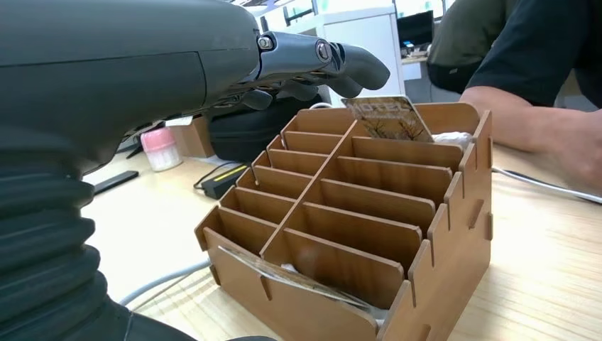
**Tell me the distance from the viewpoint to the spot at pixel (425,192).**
8.1 inches

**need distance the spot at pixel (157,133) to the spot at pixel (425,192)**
32.1 inches

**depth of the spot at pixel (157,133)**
33.4 inches

